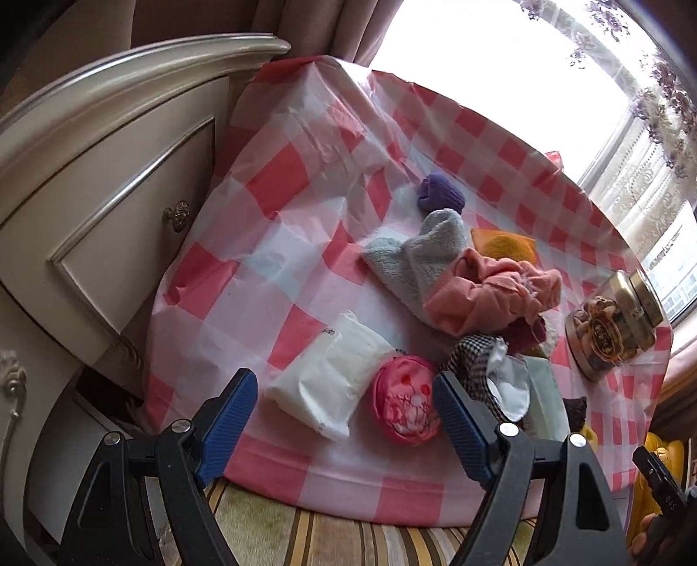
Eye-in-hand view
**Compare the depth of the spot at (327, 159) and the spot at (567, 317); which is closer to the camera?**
the spot at (327, 159)

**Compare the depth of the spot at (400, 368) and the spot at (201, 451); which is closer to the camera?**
the spot at (201, 451)

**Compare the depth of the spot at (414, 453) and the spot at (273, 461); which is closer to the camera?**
the spot at (273, 461)

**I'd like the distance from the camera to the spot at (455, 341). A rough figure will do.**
roughly 257 millimeters

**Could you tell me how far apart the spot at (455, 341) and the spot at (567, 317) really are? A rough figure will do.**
roughly 279 millimeters

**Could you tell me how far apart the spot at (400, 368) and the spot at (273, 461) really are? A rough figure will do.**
roughly 115 millimeters

